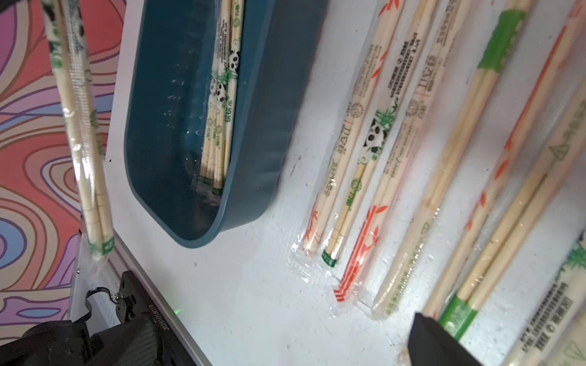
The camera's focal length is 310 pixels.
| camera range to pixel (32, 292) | 21.3 inches. |
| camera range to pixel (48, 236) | 20.7 inches. |
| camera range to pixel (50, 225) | 20.5 inches. |
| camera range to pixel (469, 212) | 6.6 inches. |
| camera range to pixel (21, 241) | 19.7 inches. |
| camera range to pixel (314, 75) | 9.0 inches. |
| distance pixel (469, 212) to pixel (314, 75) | 5.4 inches. |
